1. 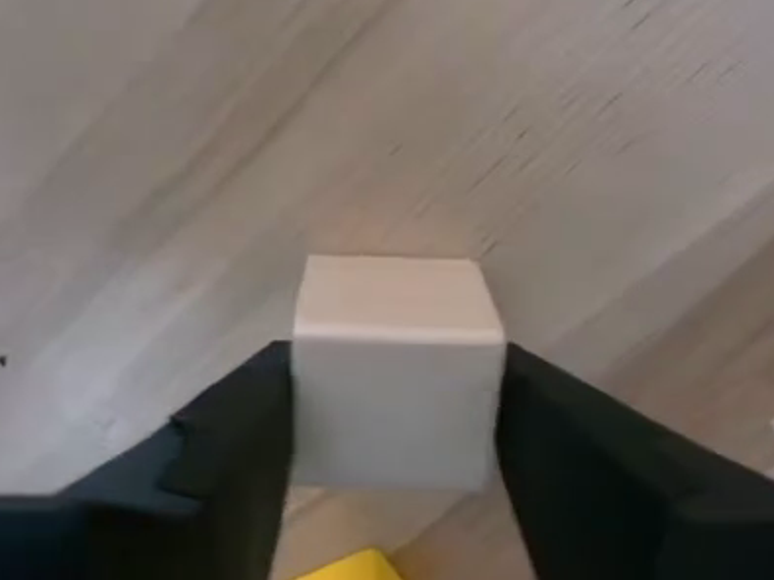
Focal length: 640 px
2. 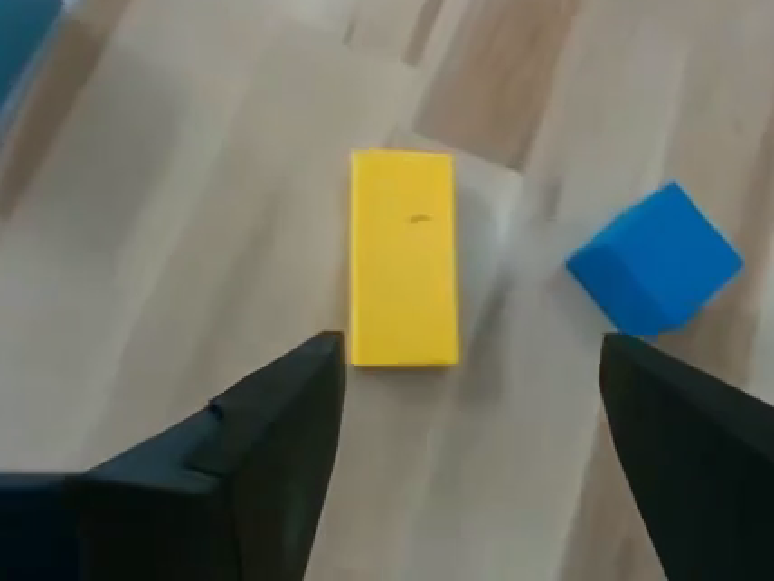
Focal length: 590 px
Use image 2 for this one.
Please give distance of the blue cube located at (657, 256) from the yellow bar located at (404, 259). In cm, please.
They're about 6.9 cm apart.

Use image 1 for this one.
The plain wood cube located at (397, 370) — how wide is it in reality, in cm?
Best guess: 3.1 cm.

